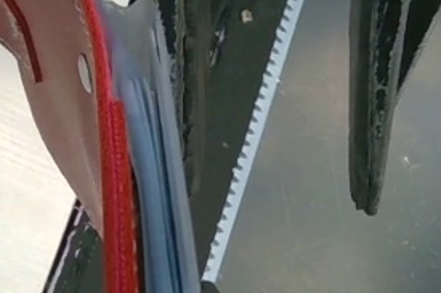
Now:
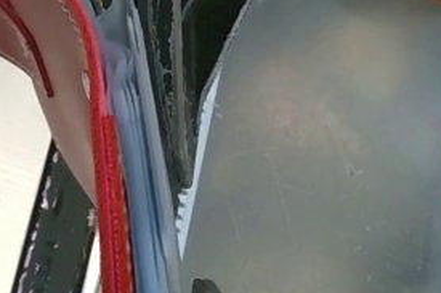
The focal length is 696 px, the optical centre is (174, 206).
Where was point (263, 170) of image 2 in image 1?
[320, 153]
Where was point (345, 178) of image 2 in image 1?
[400, 170]
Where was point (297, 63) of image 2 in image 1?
hidden
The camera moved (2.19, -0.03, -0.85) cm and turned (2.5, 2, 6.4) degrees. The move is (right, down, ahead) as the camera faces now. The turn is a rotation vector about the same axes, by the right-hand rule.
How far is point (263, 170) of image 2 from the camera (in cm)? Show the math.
Match in image 1: (320, 153)
Lens distortion: small
With the camera's turn undone = (320, 153) rotated by (-2.5, -2, -6.4) degrees = (289, 169)
Shift in x = 289 - 263 = 26 px
Pixels from centre = 289 - 174 = 115 px
Depth = (focal length × move right - pixels from centre × move ahead) / shift = (696 × 2.19 - 115 × (-0.85)) / 26 = (1524.24 - (-97.75)) / 26 = 1621.99 / 26 = 62.4 cm
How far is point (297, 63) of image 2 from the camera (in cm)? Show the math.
Match in image 1: hidden, so can't triangulate
Depth by eye ≈ 66.9 cm
